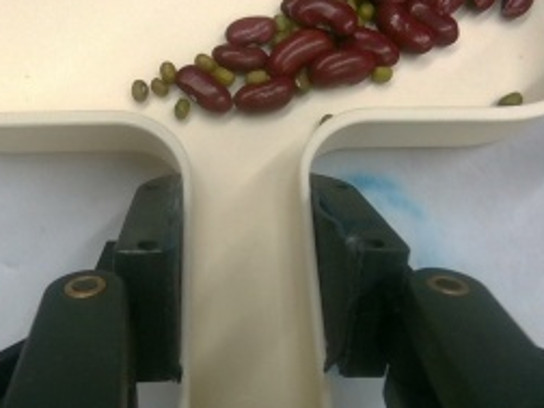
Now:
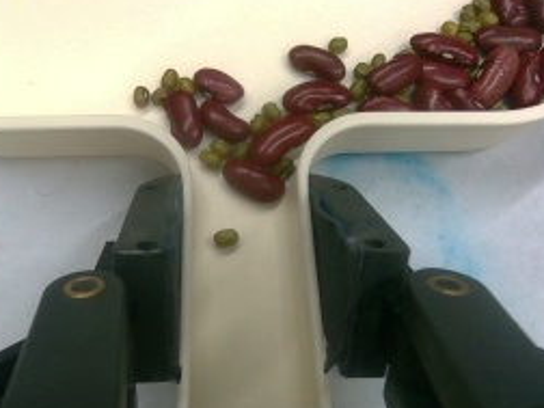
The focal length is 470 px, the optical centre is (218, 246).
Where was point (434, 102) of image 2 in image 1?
moved
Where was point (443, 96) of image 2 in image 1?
moved
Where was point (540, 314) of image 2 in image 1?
[525, 325]
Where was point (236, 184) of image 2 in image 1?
moved
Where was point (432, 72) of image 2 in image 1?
moved
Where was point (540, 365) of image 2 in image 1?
on the gripper
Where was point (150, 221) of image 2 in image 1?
on the gripper
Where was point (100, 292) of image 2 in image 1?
on the gripper
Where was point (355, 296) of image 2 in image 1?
on the gripper
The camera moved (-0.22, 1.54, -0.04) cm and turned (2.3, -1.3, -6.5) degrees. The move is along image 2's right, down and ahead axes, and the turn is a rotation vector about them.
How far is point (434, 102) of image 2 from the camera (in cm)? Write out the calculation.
Match in image 1: it moved, so can't triangulate
Depth by eye: about 11.3 cm
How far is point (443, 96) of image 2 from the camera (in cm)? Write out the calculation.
Match in image 1: it moved, so can't triangulate
Depth by eye: about 11.2 cm
